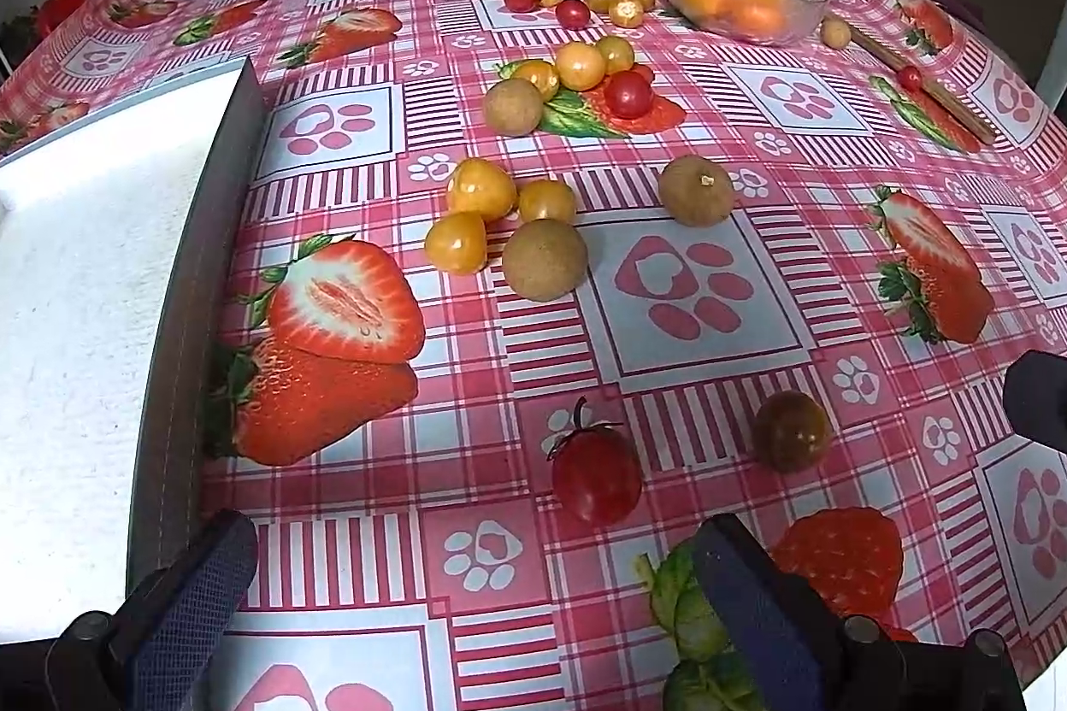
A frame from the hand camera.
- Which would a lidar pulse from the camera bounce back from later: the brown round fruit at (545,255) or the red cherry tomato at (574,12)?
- the red cherry tomato
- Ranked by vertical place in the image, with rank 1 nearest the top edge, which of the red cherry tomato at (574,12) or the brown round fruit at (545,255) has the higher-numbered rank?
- the brown round fruit
